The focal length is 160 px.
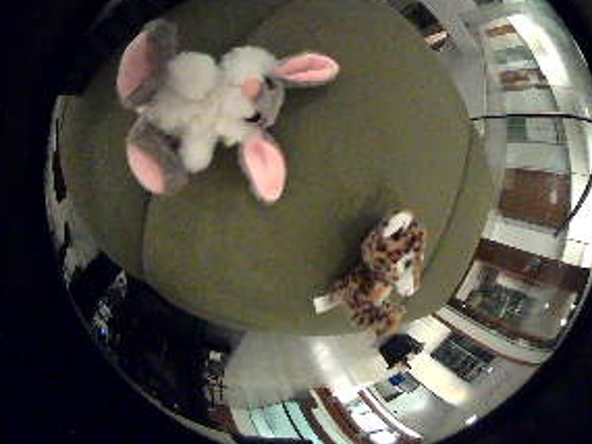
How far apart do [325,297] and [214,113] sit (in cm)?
24.8

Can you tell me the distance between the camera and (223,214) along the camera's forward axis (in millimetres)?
176

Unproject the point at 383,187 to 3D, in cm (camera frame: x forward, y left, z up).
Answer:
(20.6, -13.0, 4.7)

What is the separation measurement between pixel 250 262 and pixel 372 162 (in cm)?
21.2

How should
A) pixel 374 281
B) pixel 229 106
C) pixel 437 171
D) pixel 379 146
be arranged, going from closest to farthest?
pixel 229 106
pixel 374 281
pixel 379 146
pixel 437 171

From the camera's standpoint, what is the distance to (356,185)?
195 millimetres

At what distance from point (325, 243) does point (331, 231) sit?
19 millimetres

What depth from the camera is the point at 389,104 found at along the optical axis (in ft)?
0.529

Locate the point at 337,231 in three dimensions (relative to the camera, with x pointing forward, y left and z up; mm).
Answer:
(212, -56, -14)

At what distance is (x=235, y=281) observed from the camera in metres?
0.210

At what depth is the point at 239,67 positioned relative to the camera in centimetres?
7.1

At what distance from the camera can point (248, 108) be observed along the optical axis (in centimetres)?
9.1

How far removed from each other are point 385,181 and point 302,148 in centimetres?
13.6

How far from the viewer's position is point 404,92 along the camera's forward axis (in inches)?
6.15

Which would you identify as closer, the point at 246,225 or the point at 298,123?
the point at 298,123

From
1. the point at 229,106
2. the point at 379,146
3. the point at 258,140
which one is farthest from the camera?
the point at 379,146

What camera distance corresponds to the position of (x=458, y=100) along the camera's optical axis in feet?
0.595

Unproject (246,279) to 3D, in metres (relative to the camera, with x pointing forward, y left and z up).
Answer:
(0.211, 0.068, -0.078)

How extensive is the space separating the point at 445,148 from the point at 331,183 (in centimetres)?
29.9

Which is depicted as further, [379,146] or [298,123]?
[379,146]

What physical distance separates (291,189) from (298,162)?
3.2 cm

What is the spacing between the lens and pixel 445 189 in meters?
0.252

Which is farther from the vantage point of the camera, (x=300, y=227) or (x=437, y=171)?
(x=437, y=171)
